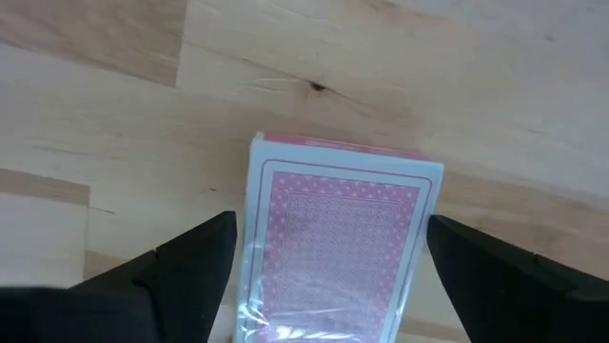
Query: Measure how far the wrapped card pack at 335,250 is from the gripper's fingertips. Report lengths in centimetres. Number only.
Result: 0.9
